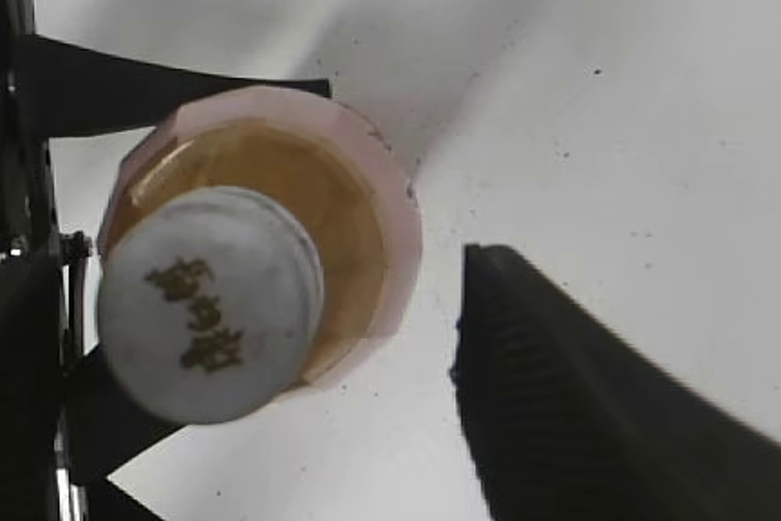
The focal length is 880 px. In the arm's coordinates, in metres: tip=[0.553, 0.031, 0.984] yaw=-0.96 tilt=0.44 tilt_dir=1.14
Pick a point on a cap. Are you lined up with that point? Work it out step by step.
Cap: pixel (208, 330)
Where the gripper would land: (261, 317)
Offset right in the picture ≈ -0.005 m
Offset up in the picture ≈ 0.001 m
Picture right, in the arm's axes = (cos(yaw), sin(yaw)) = (cos(-0.96), sin(-0.96)) = (0.574, -0.819)
Picture up, in the arm's axes = (-sin(yaw), cos(yaw)) = (0.819, 0.574)
Move = offset right × picture right + offset up × picture up = -0.005 × (0.574, -0.819) + 0.001 × (0.819, 0.574) = (-0.002, 0.005) m
New position = tip + move = (0.553, 0.031) + (-0.002, 0.005) = (0.551, 0.036) m
Length of the move = √((-0.002)² + 0.005²) = 0.005 m
Lined up (within 0.02 m)? 0.005 < 0.02, so yes
